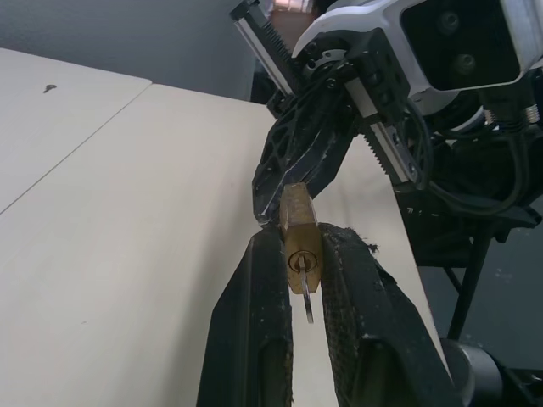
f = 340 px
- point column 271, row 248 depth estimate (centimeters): 8.1
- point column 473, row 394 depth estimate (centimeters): 32.9
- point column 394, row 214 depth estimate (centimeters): 38.0
